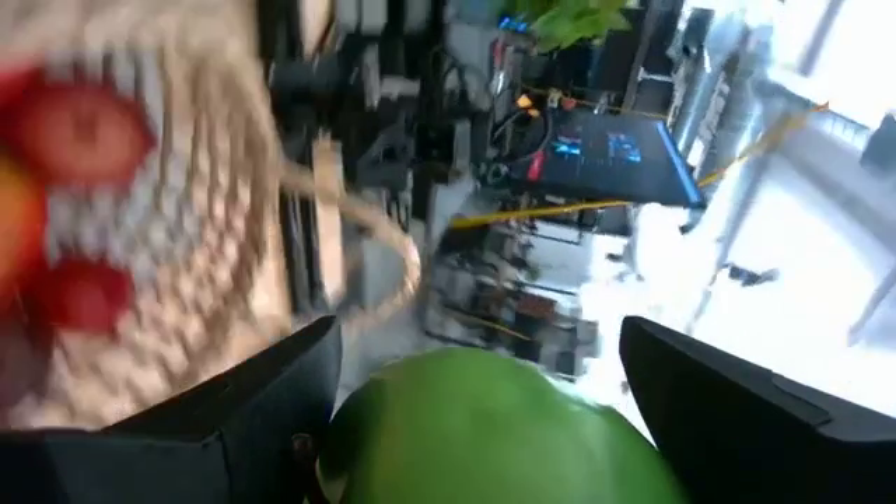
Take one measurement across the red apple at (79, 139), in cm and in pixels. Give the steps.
Actual size ≈ 6.3 cm
Endpoints: (79, 83), (79, 186)
Size in pixels = 186 - 83 = 103 px
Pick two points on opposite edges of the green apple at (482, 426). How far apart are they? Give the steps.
Actual size ≈ 5.7 cm
Endpoints: (331, 426), (632, 426)
Size in pixels = 632 - 331 = 301 px
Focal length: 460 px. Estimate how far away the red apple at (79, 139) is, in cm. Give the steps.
Distance from the camera = focal length * actual size / size in pixels = 460 * 6.3 / 103 = 28.1 cm
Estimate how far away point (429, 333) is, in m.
5.24
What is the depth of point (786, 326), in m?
3.30
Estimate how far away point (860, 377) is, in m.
2.62
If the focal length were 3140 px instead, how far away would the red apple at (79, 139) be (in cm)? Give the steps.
Distance from the camera = focal length * actual size / size in pixels = 3140 * 6.3 / 103 = 192.1 cm
